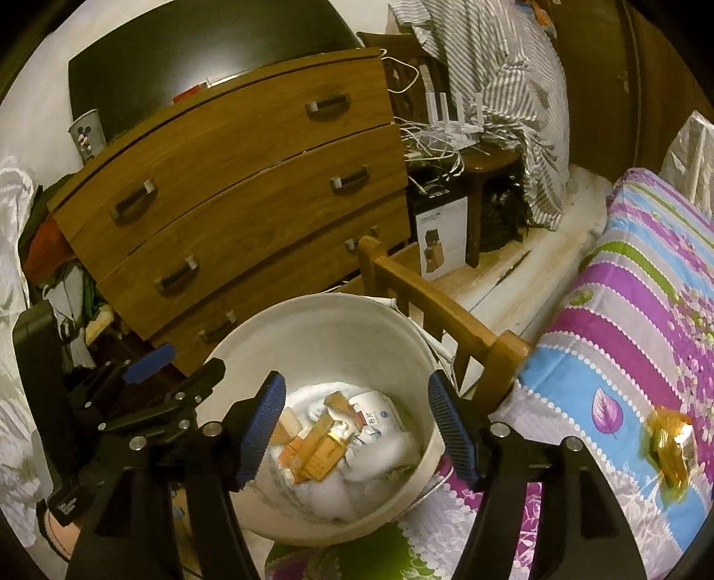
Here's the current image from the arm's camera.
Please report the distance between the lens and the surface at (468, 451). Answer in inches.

2.7in

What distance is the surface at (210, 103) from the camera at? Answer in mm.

320mm

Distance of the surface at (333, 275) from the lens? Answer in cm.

69.3cm

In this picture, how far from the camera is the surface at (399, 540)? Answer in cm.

13.9cm

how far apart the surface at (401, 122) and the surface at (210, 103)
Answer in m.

0.726m

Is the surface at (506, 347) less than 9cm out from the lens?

No

